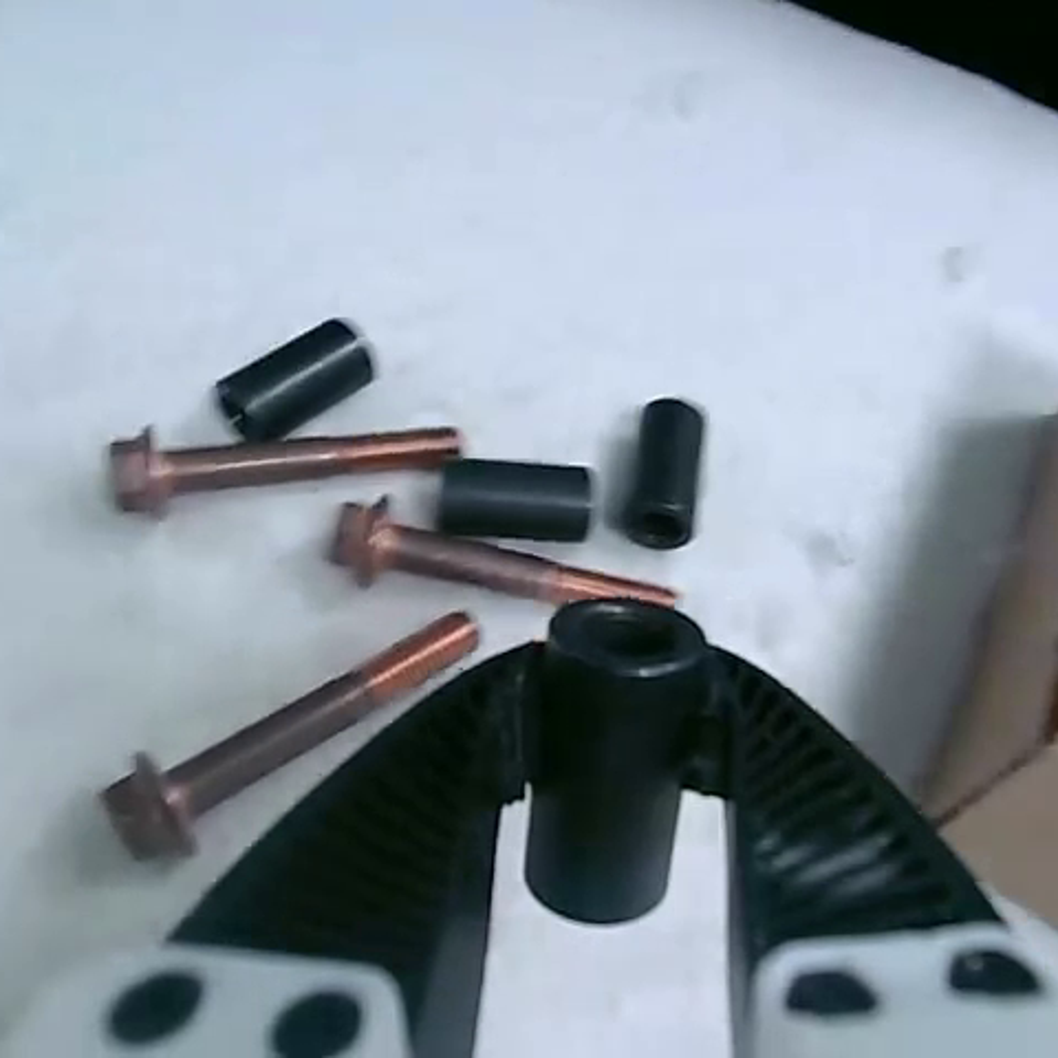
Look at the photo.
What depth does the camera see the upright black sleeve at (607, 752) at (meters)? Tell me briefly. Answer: The range from the camera to the upright black sleeve at (607, 752) is 0.123 meters.
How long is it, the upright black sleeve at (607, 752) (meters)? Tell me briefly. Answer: The longest side of the upright black sleeve at (607, 752) is approximately 0.044 meters.
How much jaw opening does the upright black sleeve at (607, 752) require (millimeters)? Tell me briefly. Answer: Side to side, the width of the upright black sleeve at (607, 752) is about 19 millimeters.
